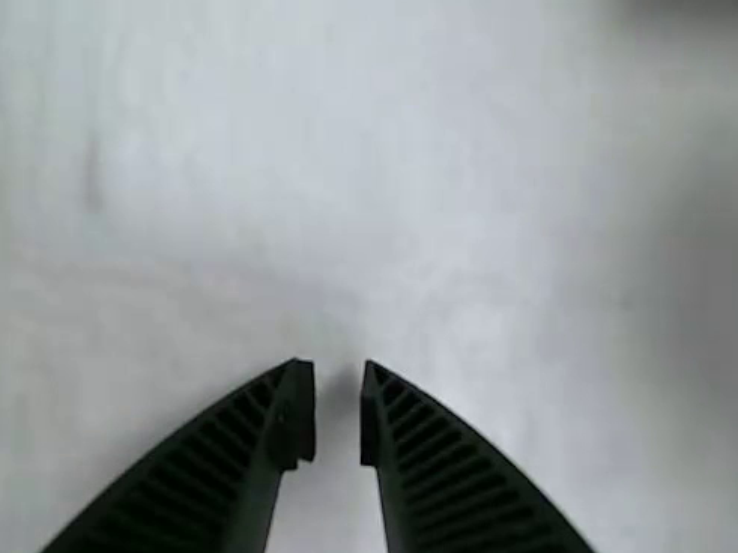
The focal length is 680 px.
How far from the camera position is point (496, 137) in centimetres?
16.0

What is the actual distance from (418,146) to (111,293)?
0.077 m

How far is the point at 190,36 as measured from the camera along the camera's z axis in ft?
0.487

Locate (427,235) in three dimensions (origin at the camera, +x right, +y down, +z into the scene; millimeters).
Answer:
(14, -10, 159)

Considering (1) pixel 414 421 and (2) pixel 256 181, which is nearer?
(1) pixel 414 421

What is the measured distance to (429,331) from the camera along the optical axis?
160mm

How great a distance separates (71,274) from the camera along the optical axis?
15.0 cm

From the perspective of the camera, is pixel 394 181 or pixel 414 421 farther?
pixel 394 181

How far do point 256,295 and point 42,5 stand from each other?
76mm

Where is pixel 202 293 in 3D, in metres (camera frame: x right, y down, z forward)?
(-0.038, 0.004, 0.153)

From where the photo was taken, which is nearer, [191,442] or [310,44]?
[191,442]

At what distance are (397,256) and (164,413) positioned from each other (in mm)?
65

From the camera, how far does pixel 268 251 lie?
0.505 ft

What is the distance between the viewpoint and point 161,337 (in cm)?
15.3

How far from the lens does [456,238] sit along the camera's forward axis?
160mm

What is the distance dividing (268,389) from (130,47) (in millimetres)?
81

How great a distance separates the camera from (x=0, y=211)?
14.7cm

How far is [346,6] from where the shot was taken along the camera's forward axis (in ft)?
0.502

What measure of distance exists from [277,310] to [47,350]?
2.05 inches

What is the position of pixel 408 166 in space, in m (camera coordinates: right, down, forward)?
(0.009, -0.026, 0.157)
